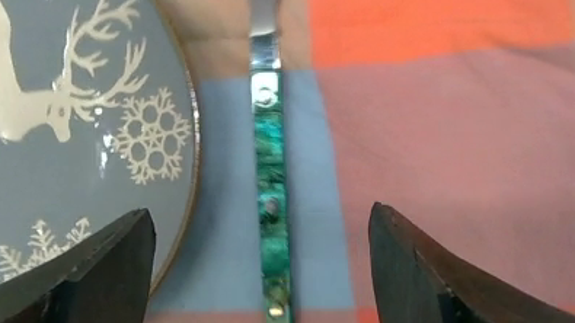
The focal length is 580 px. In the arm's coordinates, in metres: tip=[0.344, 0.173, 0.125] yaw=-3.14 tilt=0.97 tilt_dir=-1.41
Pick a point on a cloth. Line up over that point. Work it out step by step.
Cloth: pixel (444, 37)
Spot straight below the gripper: (320, 208)
Error right in the image ≈ 0.052 m
Error up in the image ≈ 0.069 m
Image right, in the arm's axes = (cos(yaw), sin(yaw)) = (cos(-3.14), sin(-3.14)) = (-1.000, -0.002)
Image up, in the arm's axes = (-sin(yaw), cos(yaw)) = (0.002, -1.000)
Move = error right × image right + error up × image up = 0.052 × (-1.000, -0.002) + 0.069 × (0.002, -1.000) = (-0.052, -0.069) m
Goal = tip + move = (0.344, 0.173) + (-0.052, -0.069) = (0.292, 0.104) m
Length of the move = √((-0.052)² + (-0.069)²) = 0.086 m
Lined up before moving (within 0.02 m)? 0.086 ≥ 0.02, so no
